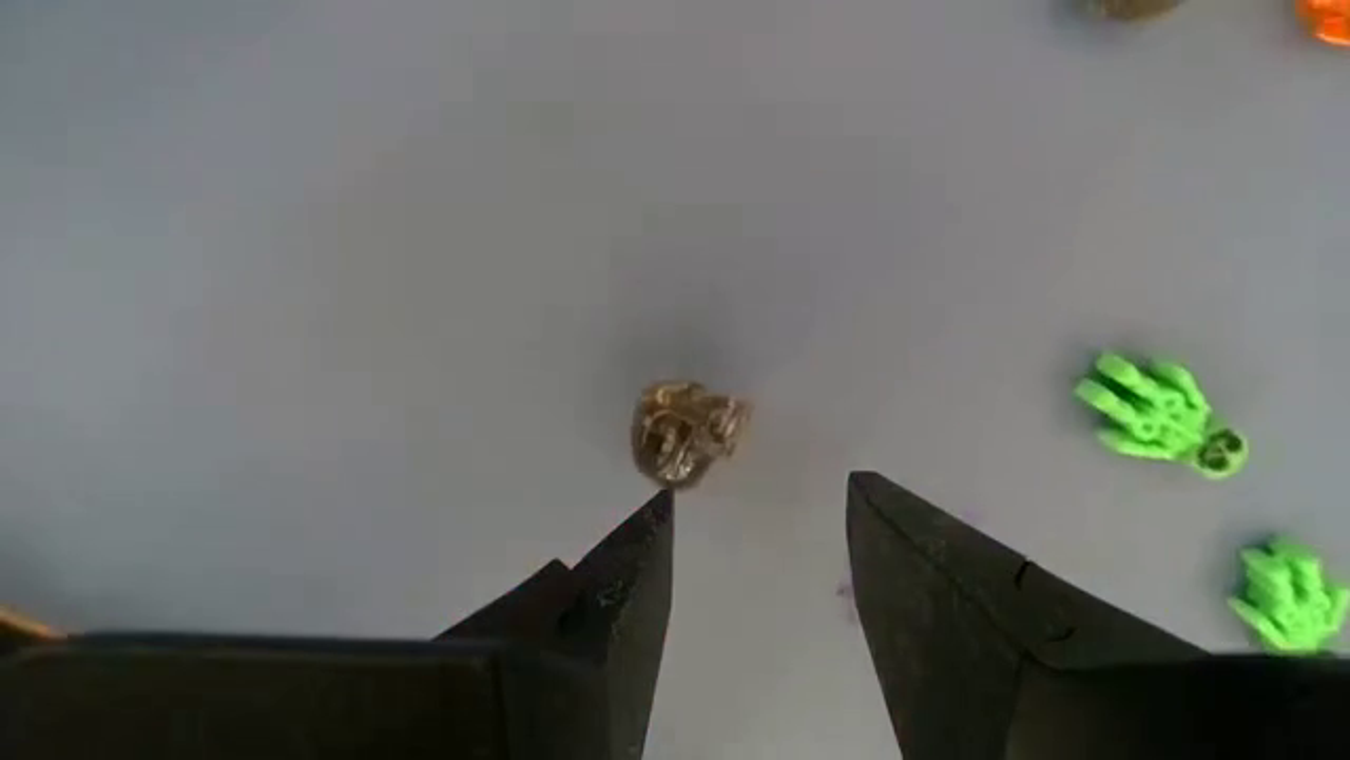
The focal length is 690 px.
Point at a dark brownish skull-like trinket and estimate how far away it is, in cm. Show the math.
Location: (690, 421)
Edges: (635, 417), (729, 453)
Apparent size = √((729 - 635)² + (453 - 417)²) = 101 px
Physical size ≈ 2.1 cm
Depth = focal length · physical size / apparent size = 690 · 2.1 / 101 = 14.3 cm
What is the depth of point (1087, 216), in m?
0.133
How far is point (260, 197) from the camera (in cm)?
12.5
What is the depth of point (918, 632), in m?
0.079
